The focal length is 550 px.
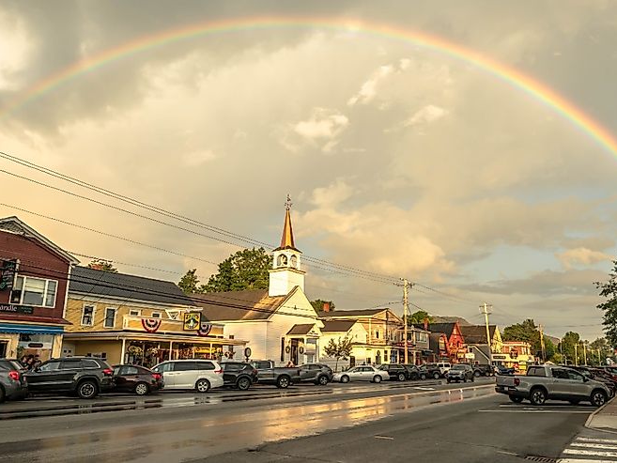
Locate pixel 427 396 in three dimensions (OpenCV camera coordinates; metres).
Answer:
(6.39, 8.86, 29.56)

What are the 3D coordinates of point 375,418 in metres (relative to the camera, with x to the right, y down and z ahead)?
(2.12, 5.93, 17.54)

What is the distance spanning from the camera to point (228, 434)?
510 inches

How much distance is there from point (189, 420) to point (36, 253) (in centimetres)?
2590

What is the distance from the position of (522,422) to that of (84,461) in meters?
13.9

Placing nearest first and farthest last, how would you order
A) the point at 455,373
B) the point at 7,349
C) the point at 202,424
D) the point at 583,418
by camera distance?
1. the point at 202,424
2. the point at 583,418
3. the point at 7,349
4. the point at 455,373

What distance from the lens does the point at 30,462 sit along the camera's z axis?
29.4 ft

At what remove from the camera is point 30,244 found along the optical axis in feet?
120

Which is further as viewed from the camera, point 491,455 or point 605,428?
point 605,428

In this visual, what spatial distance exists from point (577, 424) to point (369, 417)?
21.5 ft

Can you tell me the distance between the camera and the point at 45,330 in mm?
35758

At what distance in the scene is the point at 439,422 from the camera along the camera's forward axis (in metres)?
17.1

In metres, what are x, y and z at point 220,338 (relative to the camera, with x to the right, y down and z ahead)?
(-7.54, 9.16, 47.54)

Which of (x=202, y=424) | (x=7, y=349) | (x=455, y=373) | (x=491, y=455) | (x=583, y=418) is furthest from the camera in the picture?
(x=455, y=373)

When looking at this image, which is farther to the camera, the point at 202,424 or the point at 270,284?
the point at 270,284

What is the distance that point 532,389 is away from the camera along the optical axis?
24.7 m

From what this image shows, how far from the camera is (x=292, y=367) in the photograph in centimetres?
4138

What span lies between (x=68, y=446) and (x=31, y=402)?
12.8 m

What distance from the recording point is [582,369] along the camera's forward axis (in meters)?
39.6

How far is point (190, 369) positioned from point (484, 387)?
23955 millimetres

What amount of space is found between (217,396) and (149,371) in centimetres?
389

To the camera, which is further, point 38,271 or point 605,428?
point 38,271

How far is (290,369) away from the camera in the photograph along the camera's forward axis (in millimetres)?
40221
